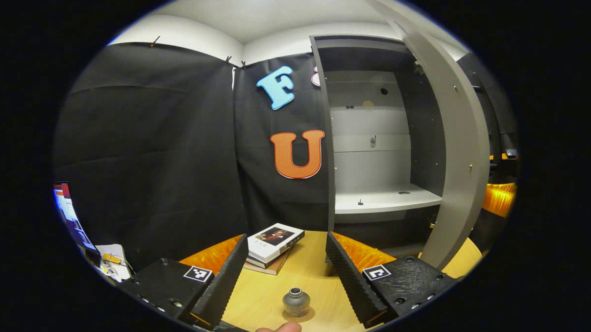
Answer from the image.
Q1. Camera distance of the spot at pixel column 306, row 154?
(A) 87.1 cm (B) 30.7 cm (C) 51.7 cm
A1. (A)

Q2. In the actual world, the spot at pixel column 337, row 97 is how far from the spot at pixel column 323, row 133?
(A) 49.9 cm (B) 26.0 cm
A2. (B)

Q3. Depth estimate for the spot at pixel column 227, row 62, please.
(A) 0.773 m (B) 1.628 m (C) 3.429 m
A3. (A)

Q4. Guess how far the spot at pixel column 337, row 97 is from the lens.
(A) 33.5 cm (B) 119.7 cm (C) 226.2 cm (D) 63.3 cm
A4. (D)

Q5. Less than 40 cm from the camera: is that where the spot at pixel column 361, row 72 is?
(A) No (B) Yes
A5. (A)

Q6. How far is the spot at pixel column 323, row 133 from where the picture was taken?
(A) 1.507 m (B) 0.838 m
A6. (B)

